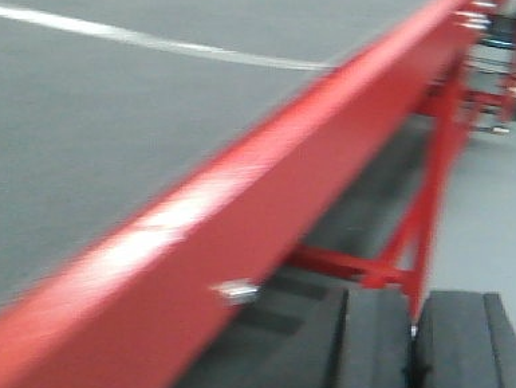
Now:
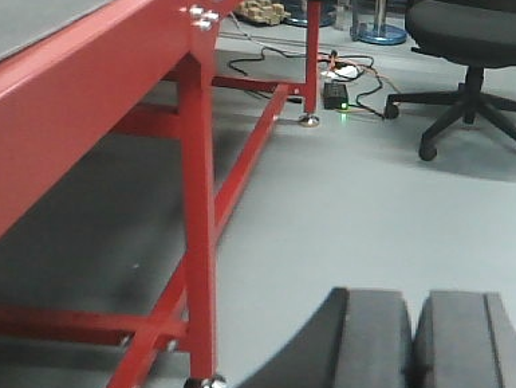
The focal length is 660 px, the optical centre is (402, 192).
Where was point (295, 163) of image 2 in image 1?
[483, 165]
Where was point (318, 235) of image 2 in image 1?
[499, 229]
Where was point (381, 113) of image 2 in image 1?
out of view
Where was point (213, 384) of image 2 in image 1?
hidden
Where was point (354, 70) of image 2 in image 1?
out of view
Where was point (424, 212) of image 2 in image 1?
out of view
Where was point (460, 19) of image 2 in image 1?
out of view
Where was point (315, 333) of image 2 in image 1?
on the gripper
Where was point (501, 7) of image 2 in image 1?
out of view
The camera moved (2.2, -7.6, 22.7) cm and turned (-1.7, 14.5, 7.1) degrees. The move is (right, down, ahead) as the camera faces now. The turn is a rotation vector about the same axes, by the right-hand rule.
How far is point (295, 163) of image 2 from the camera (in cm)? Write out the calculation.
Match in image 1: (483, 165)
Lens distortion: small
Corrected for the turn = (483, 165) rotated by (1.7, -14.5, -7.1) degrees = (310, 146)
Disparity in y = 146 - 163 = -17 px
Pixels from centre = 146 - 192 = -46 px
Depth = (focal length × move down - pixels from centre × move ahead) / disparity = (660 × (-7.6) - (-46) × 22.7) / (-17) = (-5016 - (-1044.2)) / (-17) = -3971.8 / (-17) = 233.6 cm
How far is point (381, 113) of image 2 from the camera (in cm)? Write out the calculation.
Match in image 1: out of view, so can't triangulate
Estimated depth ≈ 285.6 cm
